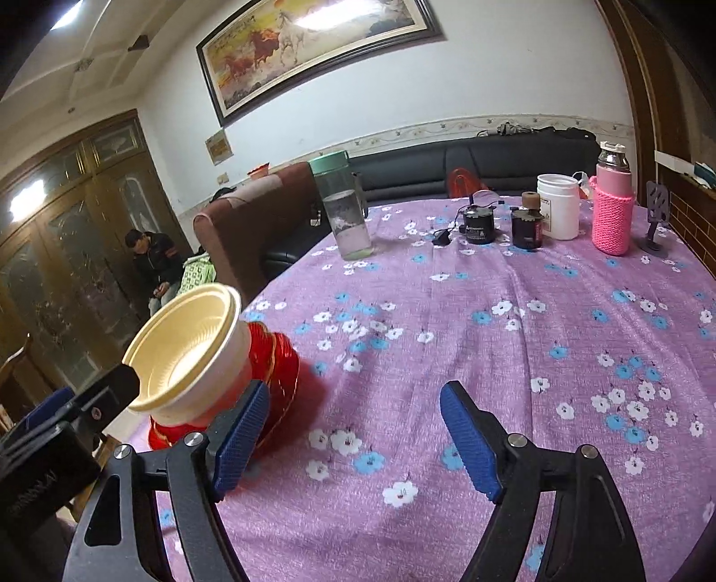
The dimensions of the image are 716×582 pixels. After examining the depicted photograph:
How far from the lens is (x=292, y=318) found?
1.370ft

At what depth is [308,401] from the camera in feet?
0.88

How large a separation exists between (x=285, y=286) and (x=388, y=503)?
0.41 m

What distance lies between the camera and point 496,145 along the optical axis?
1145 millimetres

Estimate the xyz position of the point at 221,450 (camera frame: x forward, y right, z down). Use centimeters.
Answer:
(7.0, -4.1, 4.4)

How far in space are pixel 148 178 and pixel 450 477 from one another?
3.67 m

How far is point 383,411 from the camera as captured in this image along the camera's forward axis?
9.55 inches

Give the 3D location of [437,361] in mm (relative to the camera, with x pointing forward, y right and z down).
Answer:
(272, 86, 54)

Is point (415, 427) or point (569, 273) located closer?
point (415, 427)

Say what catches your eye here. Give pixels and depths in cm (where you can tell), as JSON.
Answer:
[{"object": "pink-sleeved flask", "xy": [611, 211]}, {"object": "bowls", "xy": [192, 354]}, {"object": "white tub", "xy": [558, 206], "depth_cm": 34.8}, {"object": "green cap", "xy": [329, 163], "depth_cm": 42.7}]

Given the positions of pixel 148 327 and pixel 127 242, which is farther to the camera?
pixel 127 242

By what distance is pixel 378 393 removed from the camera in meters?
0.26

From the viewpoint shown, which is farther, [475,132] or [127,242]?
[127,242]

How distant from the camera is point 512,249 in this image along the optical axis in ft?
1.32

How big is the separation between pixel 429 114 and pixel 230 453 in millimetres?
1843

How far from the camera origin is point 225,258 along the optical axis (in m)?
1.30

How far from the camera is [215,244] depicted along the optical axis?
1266 mm

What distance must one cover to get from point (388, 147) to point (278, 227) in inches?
35.03
